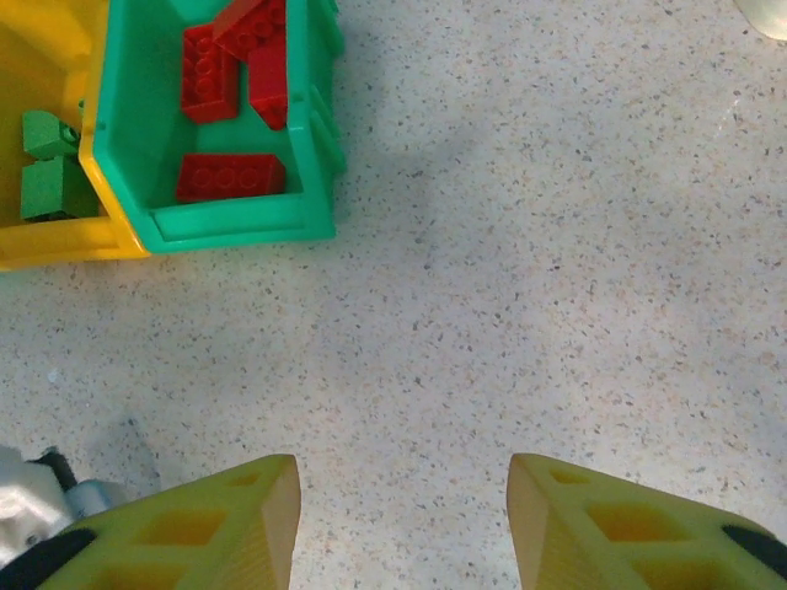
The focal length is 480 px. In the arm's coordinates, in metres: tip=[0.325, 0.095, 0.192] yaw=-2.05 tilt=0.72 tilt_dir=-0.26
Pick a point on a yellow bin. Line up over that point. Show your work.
Yellow bin: at (49, 242)
Where the gripper would land: (463, 440)
Error right in the image ≈ -0.251 m
Error up in the image ≈ 0.122 m
Image right, in the arm's axes = (cos(yaw), sin(yaw)) = (cos(-2.05), sin(-2.05)) = (-0.461, -0.887)
Image up, in the arm's axes = (-sin(yaw), cos(yaw)) = (0.887, -0.461)
Move = error right * image right + error up * image up = -0.251 * (-0.461, -0.887) + 0.122 * (0.887, -0.461) = (0.224, 0.166) m
New position = tip + move = (0.325, 0.095) + (0.224, 0.166) = (0.549, 0.261) m
Length of the move = sqrt(0.224^2 + 0.166^2) = 0.279 m
Lined up before moving (within 0.02 m)? 0.279 >= 0.02, so no
